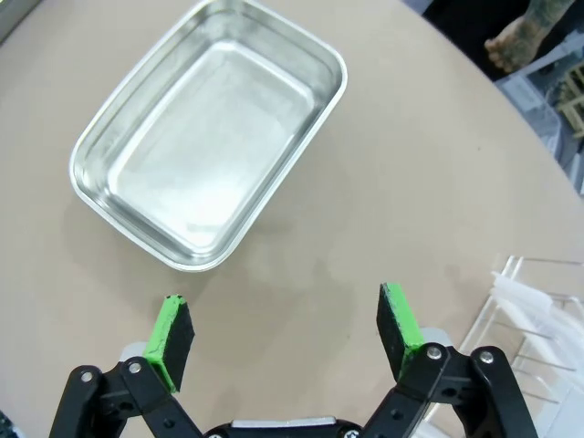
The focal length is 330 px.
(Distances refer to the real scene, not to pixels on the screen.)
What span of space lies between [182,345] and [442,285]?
0.802 feet

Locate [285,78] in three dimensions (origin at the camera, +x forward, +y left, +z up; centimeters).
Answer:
(26.7, 0.6, 12.6)

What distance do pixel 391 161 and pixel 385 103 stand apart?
0.182 ft

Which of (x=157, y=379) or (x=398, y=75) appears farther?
(x=398, y=75)

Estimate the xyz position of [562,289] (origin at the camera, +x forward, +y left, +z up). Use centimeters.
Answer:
(31.8, -34.5, -8.2)

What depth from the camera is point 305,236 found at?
262 millimetres

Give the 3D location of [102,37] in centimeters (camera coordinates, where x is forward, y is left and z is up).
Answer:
(24.0, 17.8, 17.6)

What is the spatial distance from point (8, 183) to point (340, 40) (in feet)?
1.102

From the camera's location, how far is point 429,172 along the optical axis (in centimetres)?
28.8

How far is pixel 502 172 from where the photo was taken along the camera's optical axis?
0.306 metres

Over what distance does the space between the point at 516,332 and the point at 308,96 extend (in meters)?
0.329

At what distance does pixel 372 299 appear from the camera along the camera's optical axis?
26.9cm

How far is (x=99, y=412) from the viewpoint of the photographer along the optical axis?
0.253 ft

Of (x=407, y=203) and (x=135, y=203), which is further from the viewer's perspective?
(x=407, y=203)

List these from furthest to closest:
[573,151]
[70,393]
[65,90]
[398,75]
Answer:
[573,151]
[398,75]
[65,90]
[70,393]

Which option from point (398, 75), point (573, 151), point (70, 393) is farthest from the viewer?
point (573, 151)

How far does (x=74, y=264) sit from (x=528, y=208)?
0.455 m

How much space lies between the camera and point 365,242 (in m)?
0.271

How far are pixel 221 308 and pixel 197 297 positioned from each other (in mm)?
20

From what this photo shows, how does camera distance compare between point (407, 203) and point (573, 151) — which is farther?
point (573, 151)

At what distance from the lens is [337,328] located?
0.858ft

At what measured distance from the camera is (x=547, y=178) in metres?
0.322

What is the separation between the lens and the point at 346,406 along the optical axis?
0.258 meters
